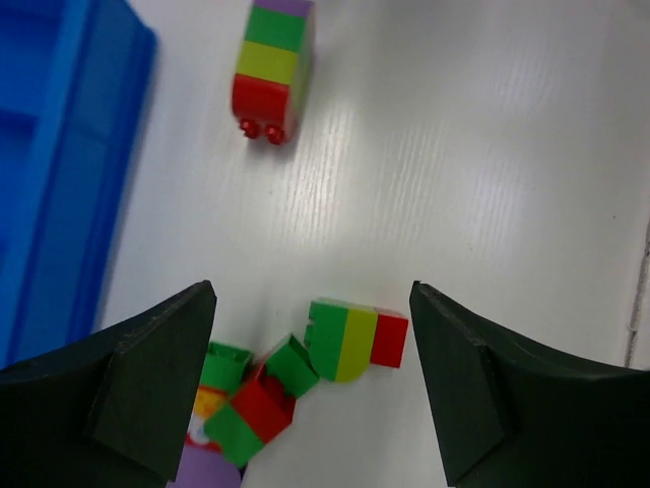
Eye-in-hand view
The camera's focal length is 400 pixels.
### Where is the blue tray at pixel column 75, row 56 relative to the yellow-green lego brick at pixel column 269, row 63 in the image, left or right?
left

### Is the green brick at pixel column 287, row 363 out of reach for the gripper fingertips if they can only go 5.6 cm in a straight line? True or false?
True

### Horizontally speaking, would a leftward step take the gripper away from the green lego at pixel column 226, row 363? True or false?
False

